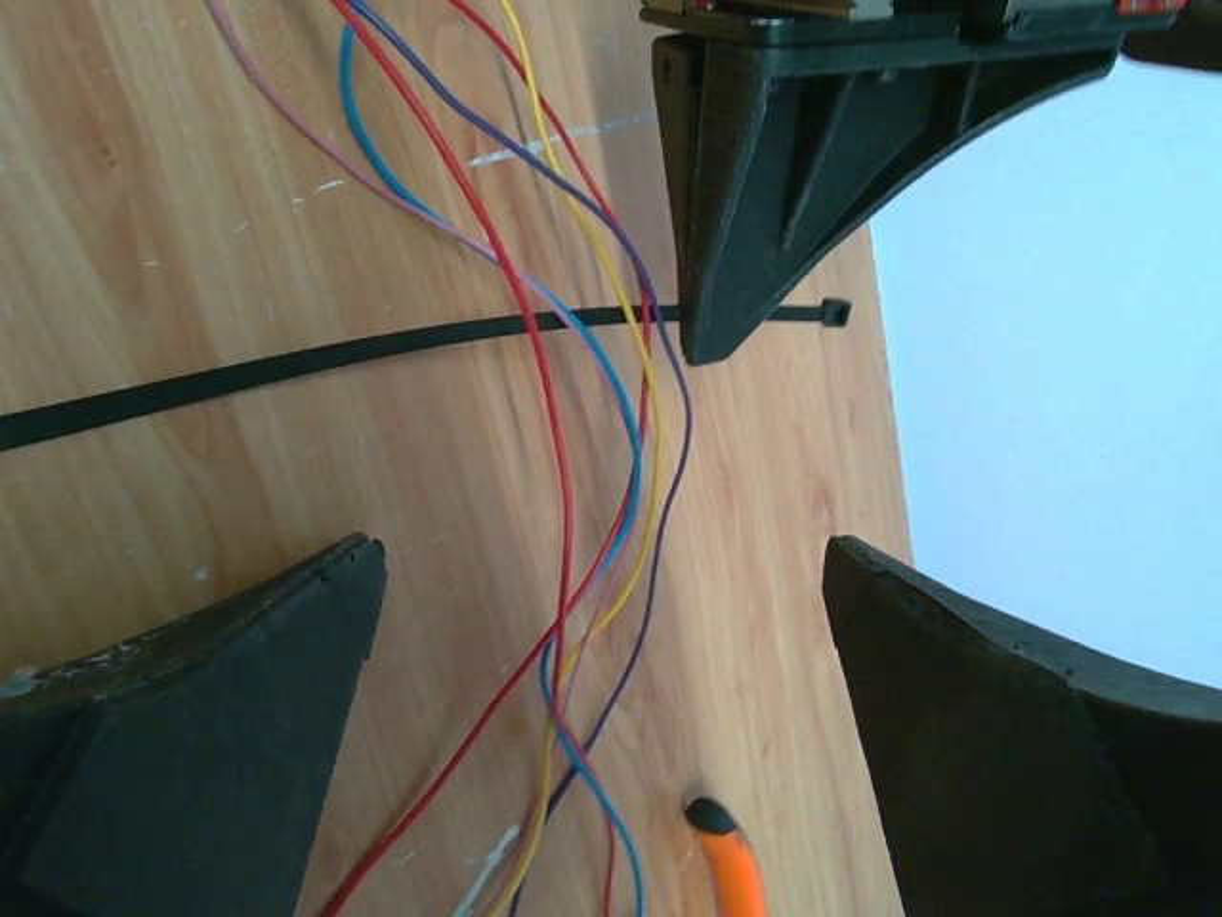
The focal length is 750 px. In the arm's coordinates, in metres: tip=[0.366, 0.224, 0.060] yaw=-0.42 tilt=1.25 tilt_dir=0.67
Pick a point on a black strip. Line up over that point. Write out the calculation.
Black strip: at (41, 428)
Spot straight below the gripper: (439, 551)
Offset right in the picture ≈ -0.080 m
Offset up in the picture ≈ 0.018 m
Picture right, in the arm's axes = (cos(yaw), sin(yaw)) = (cos(-0.42), sin(-0.42)) = (0.913, -0.408)
Picture up, in the arm's axes = (-sin(yaw), cos(yaw)) = (0.408, 0.913)
Move = offset right × picture right + offset up × picture up = -0.080 × (0.913, -0.408) + 0.018 × (0.408, 0.913) = (-0.066, 0.049) m
Goal = tip + move = (0.366, 0.224) + (-0.066, 0.049) = (0.300, 0.273) m
Length of the move = √((-0.066)² + 0.049²) = 0.082 m
Lined up before moving (within 0.02 m)? 0.082 ≥ 0.02, so no
